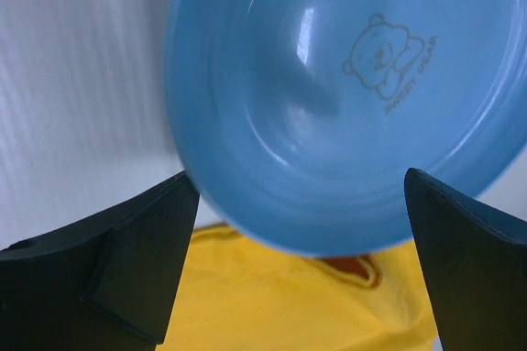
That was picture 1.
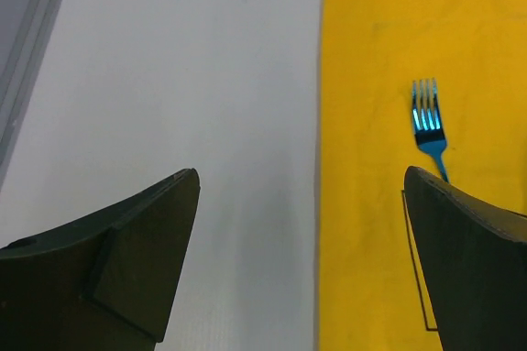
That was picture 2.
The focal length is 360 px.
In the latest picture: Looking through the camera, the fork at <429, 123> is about 0.280 meters away.
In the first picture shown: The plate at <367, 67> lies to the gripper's right.
